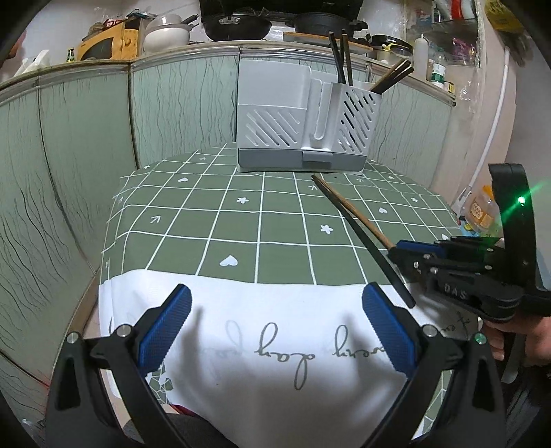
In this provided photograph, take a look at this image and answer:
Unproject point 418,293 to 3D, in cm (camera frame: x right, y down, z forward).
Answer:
(13.7, 6.1, 16.2)

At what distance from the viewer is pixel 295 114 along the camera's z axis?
0.285 meters

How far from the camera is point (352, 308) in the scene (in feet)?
0.489

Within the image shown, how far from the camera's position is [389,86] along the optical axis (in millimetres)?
257

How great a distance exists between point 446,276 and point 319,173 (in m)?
0.271

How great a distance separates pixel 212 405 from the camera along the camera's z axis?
86mm

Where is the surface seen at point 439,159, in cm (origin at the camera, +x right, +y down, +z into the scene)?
(74.0, -31.4, 70.3)

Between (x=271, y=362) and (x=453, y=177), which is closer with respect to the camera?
(x=271, y=362)

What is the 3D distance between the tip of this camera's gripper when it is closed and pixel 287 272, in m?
0.047

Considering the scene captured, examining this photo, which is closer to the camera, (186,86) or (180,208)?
(180,208)

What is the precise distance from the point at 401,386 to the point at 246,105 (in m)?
0.352

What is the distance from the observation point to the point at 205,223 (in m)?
0.218

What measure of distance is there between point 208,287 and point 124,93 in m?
0.858

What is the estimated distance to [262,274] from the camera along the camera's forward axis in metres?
0.173

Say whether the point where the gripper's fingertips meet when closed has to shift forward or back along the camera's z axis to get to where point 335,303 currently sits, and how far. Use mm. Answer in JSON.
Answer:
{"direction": "forward", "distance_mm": 23}

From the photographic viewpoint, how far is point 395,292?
0.532 ft

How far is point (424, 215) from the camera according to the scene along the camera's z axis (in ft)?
0.918

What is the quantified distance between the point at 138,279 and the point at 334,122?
1.114 feet

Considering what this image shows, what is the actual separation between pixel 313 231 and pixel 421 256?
0.373 ft

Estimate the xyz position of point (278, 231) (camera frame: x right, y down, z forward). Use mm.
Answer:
(3, 3, 217)

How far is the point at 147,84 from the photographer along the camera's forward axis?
0.547m

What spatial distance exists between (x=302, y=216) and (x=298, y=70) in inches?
8.88

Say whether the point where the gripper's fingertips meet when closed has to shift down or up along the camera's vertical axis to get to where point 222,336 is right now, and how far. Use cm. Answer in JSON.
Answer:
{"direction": "down", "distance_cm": 3.3}

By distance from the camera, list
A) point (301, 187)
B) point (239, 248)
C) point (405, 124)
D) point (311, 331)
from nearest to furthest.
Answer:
point (311, 331)
point (239, 248)
point (301, 187)
point (405, 124)

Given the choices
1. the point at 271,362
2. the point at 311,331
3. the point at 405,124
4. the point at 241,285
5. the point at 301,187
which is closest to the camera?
the point at 271,362

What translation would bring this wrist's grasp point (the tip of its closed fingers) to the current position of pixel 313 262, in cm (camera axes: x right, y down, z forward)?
(3.5, -0.5, 5.7)

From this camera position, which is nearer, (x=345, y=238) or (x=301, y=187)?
(x=345, y=238)
